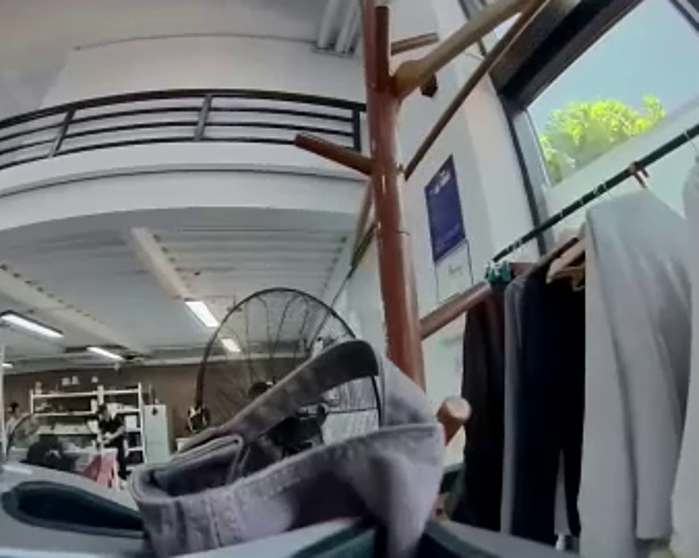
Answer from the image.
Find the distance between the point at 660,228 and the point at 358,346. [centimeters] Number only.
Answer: 69.8
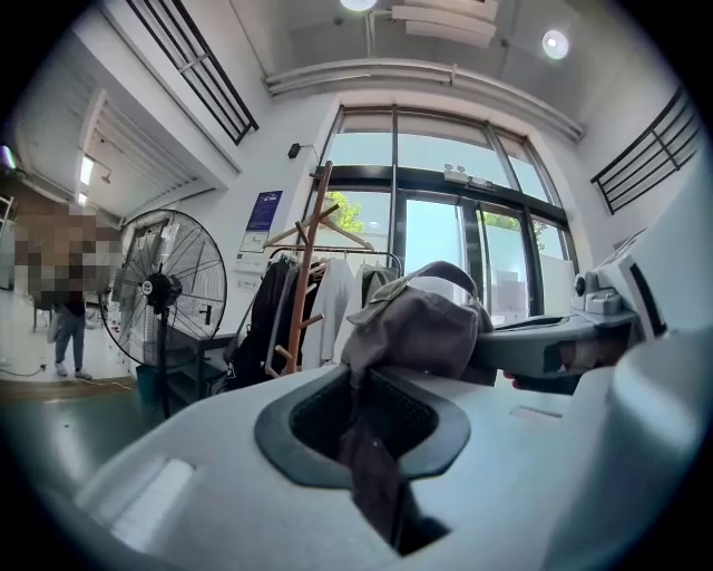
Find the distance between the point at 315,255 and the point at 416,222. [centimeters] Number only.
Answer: 103.3
